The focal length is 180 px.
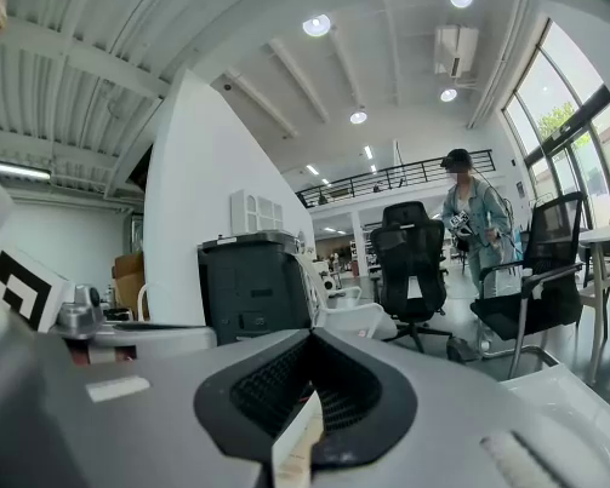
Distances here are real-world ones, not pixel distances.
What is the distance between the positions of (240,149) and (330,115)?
4.485 m

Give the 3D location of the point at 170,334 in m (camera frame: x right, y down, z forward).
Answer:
(-0.095, 0.064, 0.105)

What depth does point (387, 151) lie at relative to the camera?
533.4cm

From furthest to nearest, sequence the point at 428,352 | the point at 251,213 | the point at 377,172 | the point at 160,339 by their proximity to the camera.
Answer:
the point at 377,172
the point at 251,213
the point at 428,352
the point at 160,339

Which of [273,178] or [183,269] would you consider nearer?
[183,269]

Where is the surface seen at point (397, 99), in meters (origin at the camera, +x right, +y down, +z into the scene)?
(2.820, -4.464, 4.373)

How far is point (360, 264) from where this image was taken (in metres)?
5.703

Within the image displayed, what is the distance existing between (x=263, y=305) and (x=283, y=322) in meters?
0.137

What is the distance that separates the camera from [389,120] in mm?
4861

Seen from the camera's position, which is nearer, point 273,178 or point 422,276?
point 422,276

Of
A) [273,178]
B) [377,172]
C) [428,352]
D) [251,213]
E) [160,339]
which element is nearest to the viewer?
[160,339]

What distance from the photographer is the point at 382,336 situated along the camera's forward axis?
0.885 meters

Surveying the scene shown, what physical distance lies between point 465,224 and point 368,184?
16.696ft

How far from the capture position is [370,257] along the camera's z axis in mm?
5939

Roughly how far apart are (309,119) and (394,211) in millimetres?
6174

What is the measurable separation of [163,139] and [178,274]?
2.692ft

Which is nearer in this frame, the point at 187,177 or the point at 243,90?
the point at 187,177

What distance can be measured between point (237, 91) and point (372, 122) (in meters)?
4.371

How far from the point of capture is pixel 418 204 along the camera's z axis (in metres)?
1.094

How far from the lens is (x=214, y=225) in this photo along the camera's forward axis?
200.5 centimetres

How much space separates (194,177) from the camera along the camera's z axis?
102.4 cm

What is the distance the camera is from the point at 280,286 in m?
0.961

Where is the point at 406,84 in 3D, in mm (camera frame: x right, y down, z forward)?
(2834, -4507, 3702)
